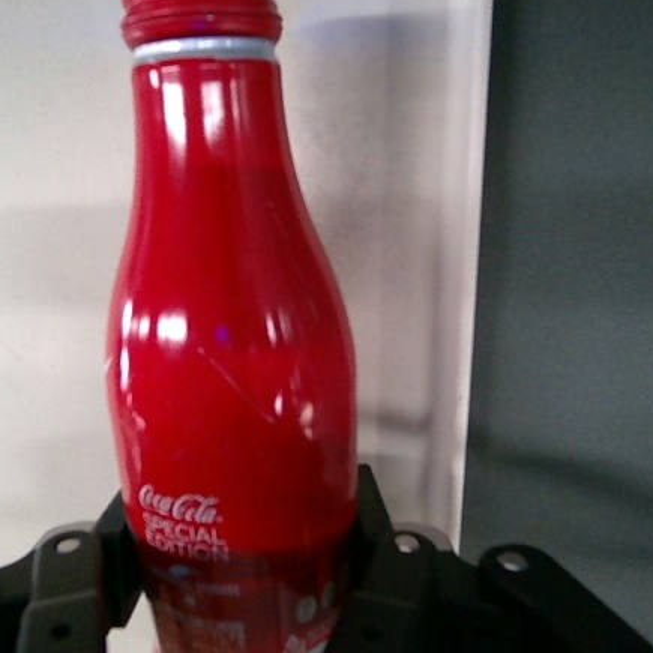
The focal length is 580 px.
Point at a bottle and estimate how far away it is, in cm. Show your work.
Location: (231, 386)
Edges: (114, 292), (338, 292)
Size in the image = 338 - 114 = 224 px
Real size ≈ 3.8 cm
Distance from the camera = focal length · real size / size in the image = 580 · 3.8 / 224 = 9.8 cm
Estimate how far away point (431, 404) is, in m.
0.166
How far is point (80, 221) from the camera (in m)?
0.180
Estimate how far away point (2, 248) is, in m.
0.188
